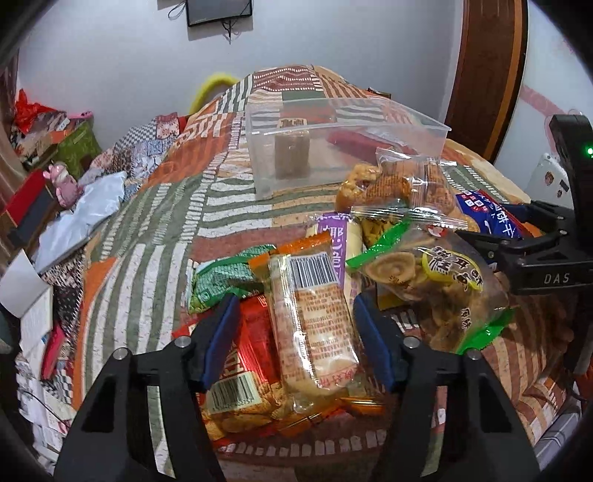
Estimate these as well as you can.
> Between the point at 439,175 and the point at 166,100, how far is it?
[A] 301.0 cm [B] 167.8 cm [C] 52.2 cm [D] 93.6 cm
[B] 167.8 cm
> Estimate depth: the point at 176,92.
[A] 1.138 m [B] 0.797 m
[A] 1.138 m
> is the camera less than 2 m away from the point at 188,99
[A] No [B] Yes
[B] Yes
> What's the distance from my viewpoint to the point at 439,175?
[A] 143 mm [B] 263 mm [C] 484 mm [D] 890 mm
[A] 143 mm
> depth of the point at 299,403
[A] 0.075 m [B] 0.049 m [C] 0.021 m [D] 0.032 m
[A] 0.075 m
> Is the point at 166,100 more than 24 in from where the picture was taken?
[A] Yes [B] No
[A] Yes
